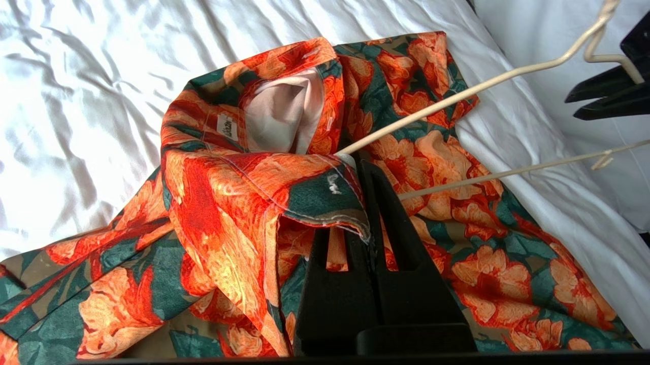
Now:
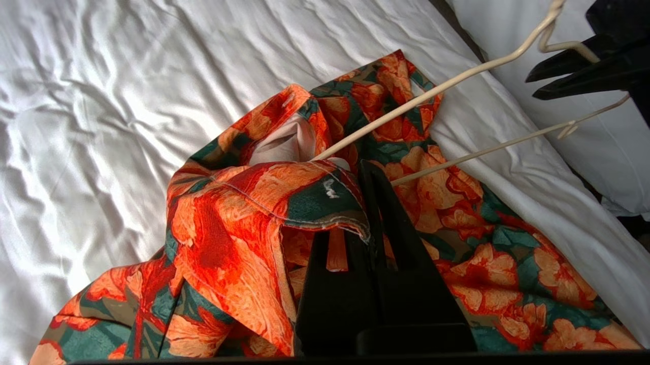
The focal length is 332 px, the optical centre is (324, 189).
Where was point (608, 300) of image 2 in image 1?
[628, 322]
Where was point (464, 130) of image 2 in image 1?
[484, 125]
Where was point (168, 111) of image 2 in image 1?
[160, 73]
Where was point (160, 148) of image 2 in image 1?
[147, 113]
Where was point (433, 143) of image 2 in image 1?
[453, 134]
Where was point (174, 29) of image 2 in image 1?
out of view
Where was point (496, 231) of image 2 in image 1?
[510, 238]
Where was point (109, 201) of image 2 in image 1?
[83, 167]
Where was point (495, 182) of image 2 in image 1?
[513, 182]
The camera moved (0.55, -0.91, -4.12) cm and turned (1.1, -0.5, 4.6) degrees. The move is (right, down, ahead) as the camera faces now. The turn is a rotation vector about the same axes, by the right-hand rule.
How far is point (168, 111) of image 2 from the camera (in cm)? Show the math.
Same point in image 1: (160, 73)
Lens distortion: small
With the camera's turn undone = (160, 73) rotated by (-1.1, 0.5, -4.6) degrees = (156, 94)
Shift in y = 94 - 111 = -17 px
Pixels from centre = 94 - 189 = -95 px
Depth = (focal length · move down - pixels from centre · move ahead) / shift = (332 · (-0.91) - (-95) · (-4.12)) / (-17) = (-302.12 - 391.4) / (-17) = -693.52 / (-17) = 40.8 cm
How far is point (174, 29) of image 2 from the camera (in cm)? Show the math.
Same point in image 1: out of view, so can't triangulate
Depth by eye ≈ 45.4 cm
